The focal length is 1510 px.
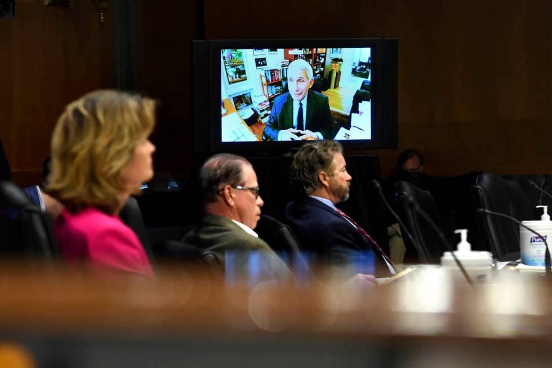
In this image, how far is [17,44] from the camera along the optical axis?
455 inches

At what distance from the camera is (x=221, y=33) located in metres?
11.8

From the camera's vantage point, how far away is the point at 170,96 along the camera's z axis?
12101 millimetres

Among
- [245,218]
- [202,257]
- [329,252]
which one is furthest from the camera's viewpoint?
[329,252]

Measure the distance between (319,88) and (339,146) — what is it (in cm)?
345

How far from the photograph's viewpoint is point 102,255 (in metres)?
2.93

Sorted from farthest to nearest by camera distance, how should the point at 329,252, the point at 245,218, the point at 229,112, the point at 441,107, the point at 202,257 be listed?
the point at 441,107 → the point at 229,112 → the point at 329,252 → the point at 245,218 → the point at 202,257

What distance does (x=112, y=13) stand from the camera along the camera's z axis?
462 inches

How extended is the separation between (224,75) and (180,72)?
6.53 feet

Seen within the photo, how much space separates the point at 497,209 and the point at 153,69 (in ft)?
18.6

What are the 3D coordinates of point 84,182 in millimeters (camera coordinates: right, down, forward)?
(-380, -2, 3004)

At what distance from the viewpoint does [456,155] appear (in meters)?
11.9

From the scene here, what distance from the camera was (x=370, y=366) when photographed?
71 cm

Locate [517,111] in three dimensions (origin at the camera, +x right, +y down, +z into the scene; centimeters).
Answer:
(189, -56, 1179)

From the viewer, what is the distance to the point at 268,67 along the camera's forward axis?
33.4 feet

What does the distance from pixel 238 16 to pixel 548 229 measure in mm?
7059

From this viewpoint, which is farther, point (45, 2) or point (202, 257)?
point (45, 2)

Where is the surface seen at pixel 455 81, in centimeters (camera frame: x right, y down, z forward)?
(142, -81, 1197)

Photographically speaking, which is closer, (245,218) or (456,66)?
(245,218)

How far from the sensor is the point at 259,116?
10.2 m

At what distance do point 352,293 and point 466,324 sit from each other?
0.07 m

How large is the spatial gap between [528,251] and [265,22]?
684 centimetres

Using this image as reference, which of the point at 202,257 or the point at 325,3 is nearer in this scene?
the point at 202,257
